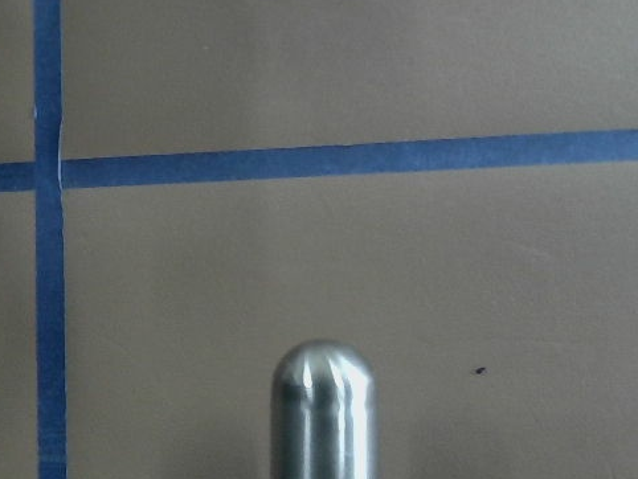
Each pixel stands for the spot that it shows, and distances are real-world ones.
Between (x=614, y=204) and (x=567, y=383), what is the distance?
0.183ft

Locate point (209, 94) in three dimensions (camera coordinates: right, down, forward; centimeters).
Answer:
(-3.6, -4.7, 19.9)

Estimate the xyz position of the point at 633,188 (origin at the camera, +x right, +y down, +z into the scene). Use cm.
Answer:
(9.5, -1.5, 19.2)

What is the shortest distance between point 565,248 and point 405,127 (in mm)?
61

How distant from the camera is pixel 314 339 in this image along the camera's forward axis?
0.19m

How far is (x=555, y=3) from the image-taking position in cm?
19.7

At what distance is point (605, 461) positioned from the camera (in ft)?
0.61

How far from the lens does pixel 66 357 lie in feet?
0.64

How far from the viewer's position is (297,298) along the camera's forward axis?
0.19 m

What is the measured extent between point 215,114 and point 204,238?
1.60 inches

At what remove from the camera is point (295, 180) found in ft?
0.65

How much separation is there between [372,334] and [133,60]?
11.9cm

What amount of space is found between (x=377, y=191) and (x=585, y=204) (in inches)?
2.46

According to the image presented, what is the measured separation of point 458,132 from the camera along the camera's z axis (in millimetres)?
195

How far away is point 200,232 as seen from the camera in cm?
19.7

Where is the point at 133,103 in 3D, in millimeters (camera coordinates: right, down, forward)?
(-61, -45, 200)

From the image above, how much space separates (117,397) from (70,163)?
7.8cm

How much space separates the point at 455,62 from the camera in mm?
197
